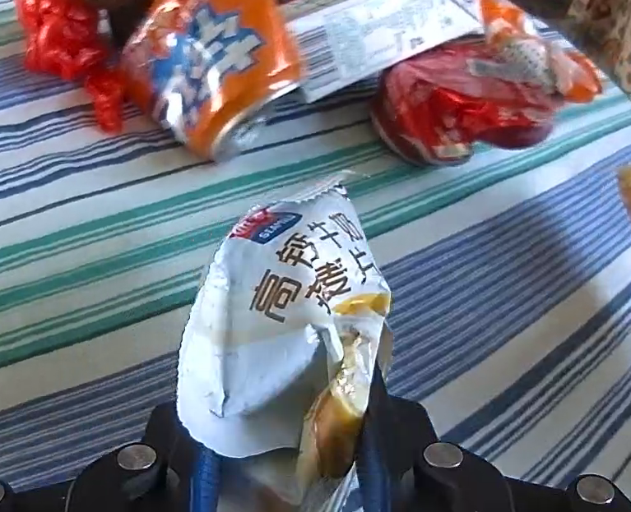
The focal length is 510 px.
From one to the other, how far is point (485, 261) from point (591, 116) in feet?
0.671

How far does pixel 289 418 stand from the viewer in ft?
0.292

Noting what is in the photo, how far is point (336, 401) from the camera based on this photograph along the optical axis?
0.090 meters

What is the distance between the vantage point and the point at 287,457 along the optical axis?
9.1 centimetres

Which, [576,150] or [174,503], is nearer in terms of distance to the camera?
[174,503]

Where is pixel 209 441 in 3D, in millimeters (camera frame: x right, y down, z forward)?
(-19, 33, 85)

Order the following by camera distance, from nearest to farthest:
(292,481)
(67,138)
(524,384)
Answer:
(292,481) → (524,384) → (67,138)

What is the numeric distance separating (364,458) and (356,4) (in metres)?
0.199

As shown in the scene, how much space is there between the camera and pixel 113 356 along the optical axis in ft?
0.559

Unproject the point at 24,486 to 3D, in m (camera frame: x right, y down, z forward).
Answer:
(-0.096, 0.079, 0.136)

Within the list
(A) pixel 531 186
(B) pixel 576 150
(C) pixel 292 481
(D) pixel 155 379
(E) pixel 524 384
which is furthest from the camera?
(B) pixel 576 150

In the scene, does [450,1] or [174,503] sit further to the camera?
[450,1]

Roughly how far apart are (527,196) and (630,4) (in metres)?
0.869

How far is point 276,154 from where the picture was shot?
0.796 feet

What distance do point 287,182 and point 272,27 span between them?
7.5 centimetres

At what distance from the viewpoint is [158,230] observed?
20.5cm

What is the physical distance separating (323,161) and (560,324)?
14.1cm

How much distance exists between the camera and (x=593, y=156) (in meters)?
0.308

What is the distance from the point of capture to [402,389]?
18.7 centimetres

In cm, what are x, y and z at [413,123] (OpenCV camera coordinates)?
(4.7, -6.2, 22.9)

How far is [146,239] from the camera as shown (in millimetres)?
201

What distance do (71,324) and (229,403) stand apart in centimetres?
11.6

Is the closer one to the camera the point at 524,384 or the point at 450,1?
the point at 524,384
